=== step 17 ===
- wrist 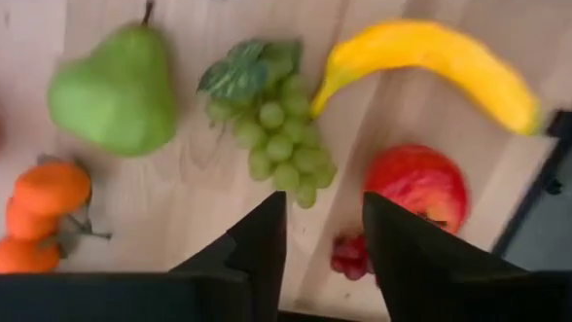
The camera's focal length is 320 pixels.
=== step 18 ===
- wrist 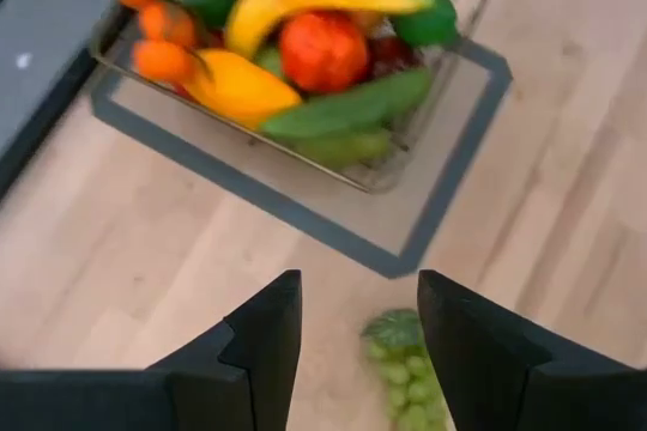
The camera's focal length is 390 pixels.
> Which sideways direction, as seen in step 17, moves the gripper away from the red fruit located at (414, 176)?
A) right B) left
B)
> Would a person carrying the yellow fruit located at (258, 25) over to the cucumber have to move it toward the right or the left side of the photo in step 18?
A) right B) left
A)
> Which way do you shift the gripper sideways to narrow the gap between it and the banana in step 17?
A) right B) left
A)
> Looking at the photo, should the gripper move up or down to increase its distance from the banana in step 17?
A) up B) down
B)
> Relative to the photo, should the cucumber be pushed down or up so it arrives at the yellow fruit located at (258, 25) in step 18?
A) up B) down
A)
